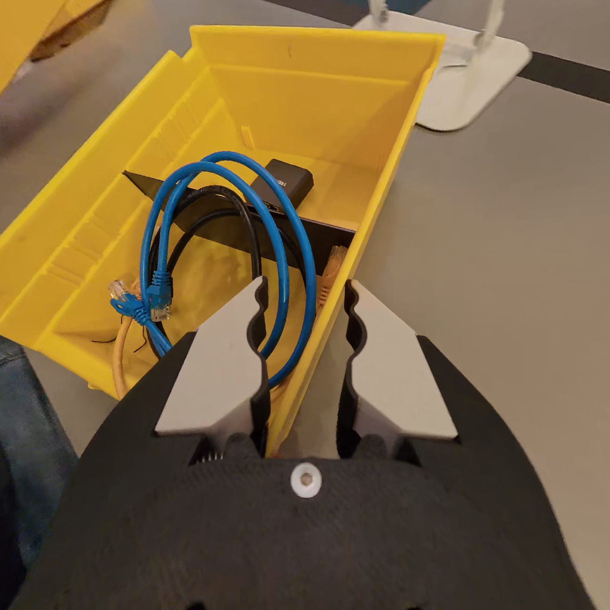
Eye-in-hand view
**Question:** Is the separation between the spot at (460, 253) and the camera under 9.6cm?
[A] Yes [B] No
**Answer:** B

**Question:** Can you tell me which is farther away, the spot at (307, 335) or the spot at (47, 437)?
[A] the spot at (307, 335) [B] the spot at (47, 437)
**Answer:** B

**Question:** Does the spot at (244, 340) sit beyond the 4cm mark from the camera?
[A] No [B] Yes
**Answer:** B

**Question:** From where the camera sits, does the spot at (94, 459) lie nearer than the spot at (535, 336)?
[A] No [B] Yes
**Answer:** B

